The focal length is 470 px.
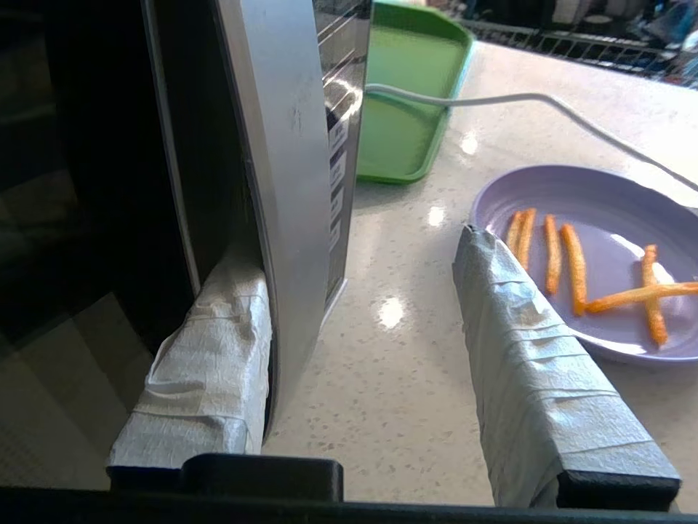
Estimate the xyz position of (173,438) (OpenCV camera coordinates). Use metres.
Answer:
(-0.027, 0.027, 0.070)

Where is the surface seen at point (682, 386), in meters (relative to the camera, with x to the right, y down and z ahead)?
(0.205, 0.076, 0.295)

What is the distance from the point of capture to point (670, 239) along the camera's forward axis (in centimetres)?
38.2

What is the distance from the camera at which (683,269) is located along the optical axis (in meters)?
0.360

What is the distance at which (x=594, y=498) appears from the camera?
0.226 feet

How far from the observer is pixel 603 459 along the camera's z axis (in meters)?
0.071

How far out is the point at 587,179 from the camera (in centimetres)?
41.2

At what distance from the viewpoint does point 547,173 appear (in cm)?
41.0

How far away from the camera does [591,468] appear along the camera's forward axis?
7.0cm

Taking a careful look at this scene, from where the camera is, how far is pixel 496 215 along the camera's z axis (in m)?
0.386

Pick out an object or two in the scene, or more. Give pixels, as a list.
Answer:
- green tray [402, 108]
- white cable [523, 97]
